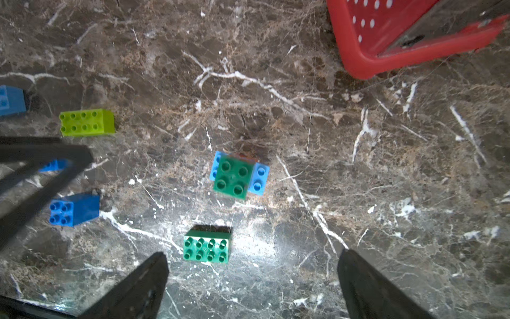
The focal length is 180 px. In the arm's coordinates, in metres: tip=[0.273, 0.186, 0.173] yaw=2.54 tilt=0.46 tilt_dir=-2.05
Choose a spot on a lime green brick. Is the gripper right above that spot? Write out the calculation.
Lime green brick: at (86, 123)
Spot straight below the gripper: (262, 195)
Error right in the image: about -0.249 m
Error up in the image: about 0.094 m
Image right, in the arm's axes = (cos(yaw), sin(yaw)) = (cos(2.54), sin(2.54)) = (-0.824, 0.566)
Image up, in the arm's axes = (-sin(yaw), cos(yaw)) = (-0.566, -0.824)
Move = error right * image right + error up * image up = -0.249 * (-0.824, 0.566) + 0.094 * (-0.566, -0.824) = (0.152, -0.218) m
New position = tip + move = (0.273, 0.186) + (0.152, -0.218) = (0.425, -0.032) m
Length of the move = sqrt(0.152^2 + (-0.218)^2) = 0.266 m
Lined up (within 0.02 m)? 0.266 >= 0.02, so no
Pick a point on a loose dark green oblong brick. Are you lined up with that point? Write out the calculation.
Loose dark green oblong brick: at (207, 247)
Spot straight below the gripper: (262, 195)
Error right in the image: about -0.074 m
Error up in the image: about -0.064 m
Image right, in the arm's axes = (cos(yaw), sin(yaw)) = (cos(2.54), sin(2.54)) = (-0.824, 0.566)
Image up, in the arm's axes = (-sin(yaw), cos(yaw)) = (-0.566, -0.824)
Move = error right * image right + error up * image up = -0.074 * (-0.824, 0.566) + (-0.064) * (-0.566, -0.824) = (0.097, 0.011) m
New position = tip + move = (0.273, 0.186) + (0.097, 0.011) = (0.370, 0.197) m
Length of the move = sqrt(0.097^2 + 0.011^2) = 0.098 m
Lined up (within 0.02 m)? 0.098 >= 0.02, so no
